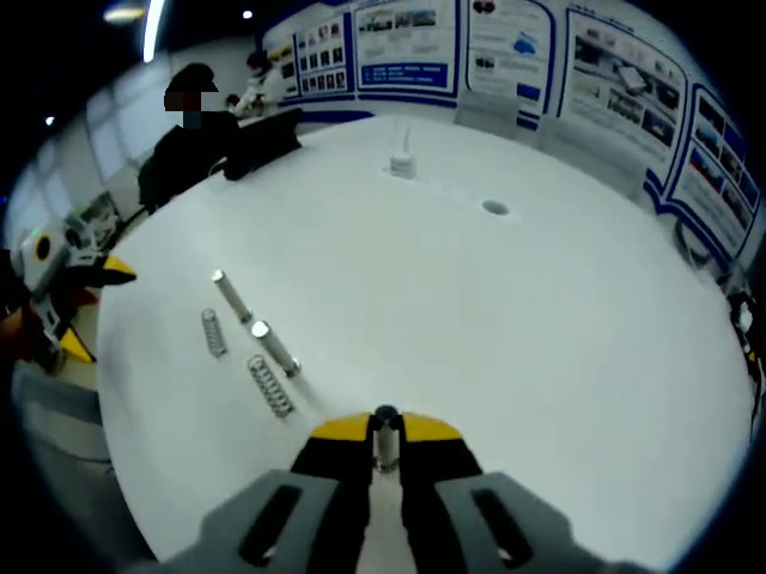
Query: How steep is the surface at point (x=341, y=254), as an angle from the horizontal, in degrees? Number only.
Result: 0
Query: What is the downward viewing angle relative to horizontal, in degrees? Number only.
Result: 48
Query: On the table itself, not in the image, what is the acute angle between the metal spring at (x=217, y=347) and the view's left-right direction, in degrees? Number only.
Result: 53
